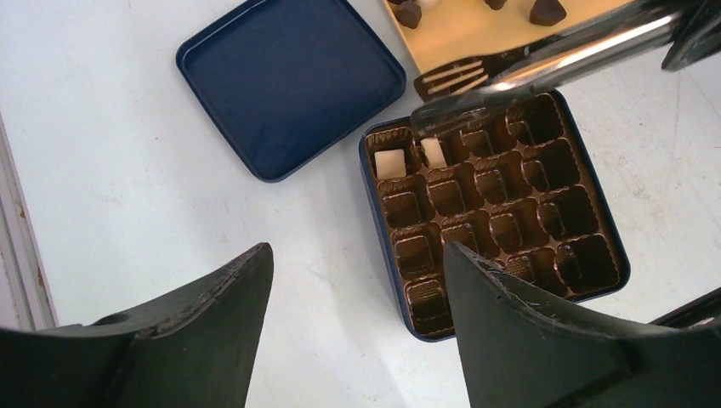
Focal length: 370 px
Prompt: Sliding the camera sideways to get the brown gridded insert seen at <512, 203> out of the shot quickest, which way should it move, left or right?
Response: left

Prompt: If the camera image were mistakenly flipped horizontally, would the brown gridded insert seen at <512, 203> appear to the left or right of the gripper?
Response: left

